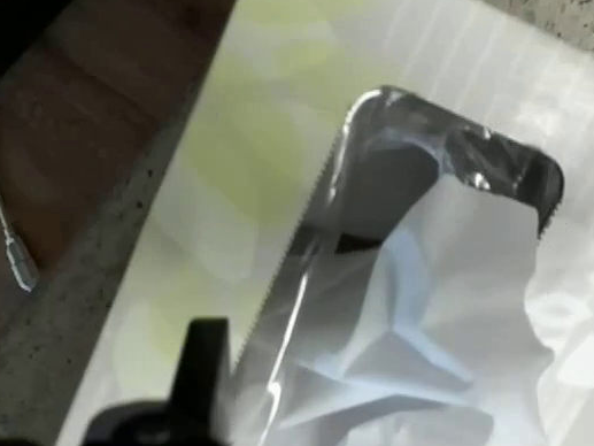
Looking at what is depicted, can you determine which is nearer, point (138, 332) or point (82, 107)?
point (138, 332)

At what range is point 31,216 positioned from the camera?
1.18 m

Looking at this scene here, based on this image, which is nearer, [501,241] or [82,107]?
[501,241]

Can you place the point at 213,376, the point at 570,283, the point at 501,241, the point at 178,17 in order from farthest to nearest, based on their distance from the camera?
the point at 178,17 → the point at 570,283 → the point at 501,241 → the point at 213,376

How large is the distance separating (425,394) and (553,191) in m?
0.06

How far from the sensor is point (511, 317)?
17.2 centimetres

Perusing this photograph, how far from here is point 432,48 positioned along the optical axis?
18.4 cm

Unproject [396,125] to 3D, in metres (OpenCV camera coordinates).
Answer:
(0.022, -0.021, 0.187)

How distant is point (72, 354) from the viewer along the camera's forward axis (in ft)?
1.07

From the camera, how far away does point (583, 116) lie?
7.45 inches

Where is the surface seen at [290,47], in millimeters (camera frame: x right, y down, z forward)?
(-1, -38, 183)

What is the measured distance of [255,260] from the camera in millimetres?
194

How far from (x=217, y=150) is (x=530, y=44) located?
0.07 meters

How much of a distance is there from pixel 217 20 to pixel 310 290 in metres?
0.97

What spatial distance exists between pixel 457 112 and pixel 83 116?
3.353 feet

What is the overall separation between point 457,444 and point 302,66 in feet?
0.29

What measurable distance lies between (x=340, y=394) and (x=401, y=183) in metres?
0.05

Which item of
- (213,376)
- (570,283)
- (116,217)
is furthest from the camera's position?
(116,217)

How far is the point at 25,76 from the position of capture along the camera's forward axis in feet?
3.72

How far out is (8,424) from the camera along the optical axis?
334mm

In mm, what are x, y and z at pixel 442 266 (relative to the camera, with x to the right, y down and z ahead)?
(30, 9, 173)

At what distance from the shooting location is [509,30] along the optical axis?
0.604ft

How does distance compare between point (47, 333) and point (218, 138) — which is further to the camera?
point (47, 333)
